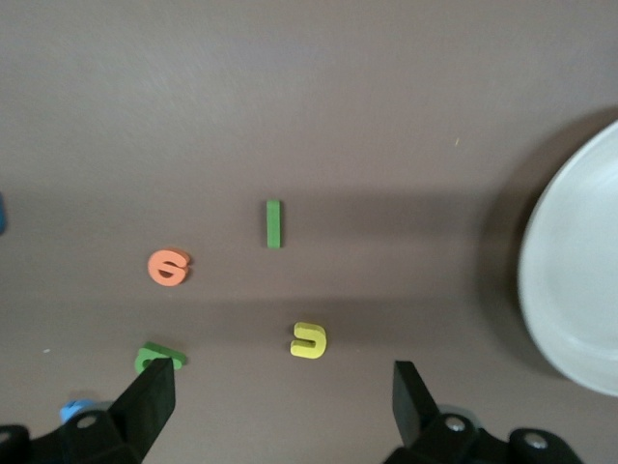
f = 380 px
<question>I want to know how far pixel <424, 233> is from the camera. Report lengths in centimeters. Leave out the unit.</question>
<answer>25.2</answer>
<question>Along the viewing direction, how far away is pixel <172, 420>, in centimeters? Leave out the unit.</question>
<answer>28.9</answer>
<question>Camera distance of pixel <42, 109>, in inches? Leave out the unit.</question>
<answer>9.3</answer>
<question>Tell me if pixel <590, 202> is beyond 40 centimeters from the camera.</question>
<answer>no</answer>
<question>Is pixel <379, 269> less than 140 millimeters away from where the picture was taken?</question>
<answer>no</answer>
